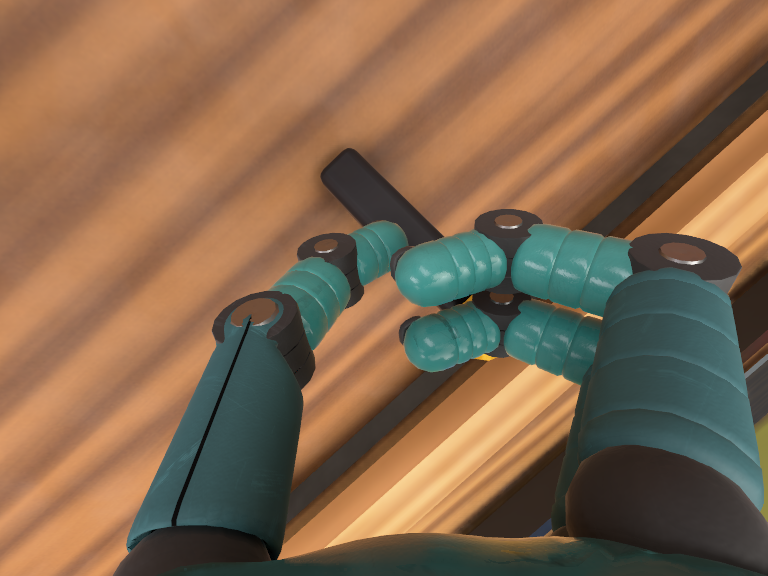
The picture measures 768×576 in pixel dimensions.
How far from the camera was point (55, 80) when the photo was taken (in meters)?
0.121

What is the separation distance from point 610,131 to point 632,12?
6.3 cm

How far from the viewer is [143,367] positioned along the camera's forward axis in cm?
18.4

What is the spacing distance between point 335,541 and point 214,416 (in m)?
0.208

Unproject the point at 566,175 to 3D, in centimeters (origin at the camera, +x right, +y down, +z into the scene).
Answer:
(12.2, -7.5, 24.0)

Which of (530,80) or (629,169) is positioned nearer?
(530,80)

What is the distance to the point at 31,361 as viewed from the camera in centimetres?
16.1

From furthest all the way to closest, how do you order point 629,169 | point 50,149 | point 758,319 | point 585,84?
point 758,319
point 629,169
point 585,84
point 50,149

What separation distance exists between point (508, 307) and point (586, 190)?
0.675 feet

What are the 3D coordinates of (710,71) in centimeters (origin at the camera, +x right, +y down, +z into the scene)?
(22.4, -14.9, 24.7)

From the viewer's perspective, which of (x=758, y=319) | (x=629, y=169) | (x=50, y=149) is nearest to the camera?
(x=50, y=149)

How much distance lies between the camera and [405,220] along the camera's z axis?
0.151 metres

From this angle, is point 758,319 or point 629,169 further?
point 758,319

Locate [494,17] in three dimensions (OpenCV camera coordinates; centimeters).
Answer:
(5.2, -12.8, 17.0)

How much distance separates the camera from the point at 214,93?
140mm

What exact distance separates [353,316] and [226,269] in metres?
0.080

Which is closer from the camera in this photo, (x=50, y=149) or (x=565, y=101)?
(x=50, y=149)

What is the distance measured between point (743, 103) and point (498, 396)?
43.2 cm

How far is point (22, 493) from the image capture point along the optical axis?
0.625ft

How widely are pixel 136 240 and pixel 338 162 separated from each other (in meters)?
0.093

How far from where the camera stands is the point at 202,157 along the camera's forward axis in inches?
5.87

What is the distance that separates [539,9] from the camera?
177mm

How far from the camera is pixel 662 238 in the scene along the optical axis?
7.3 centimetres
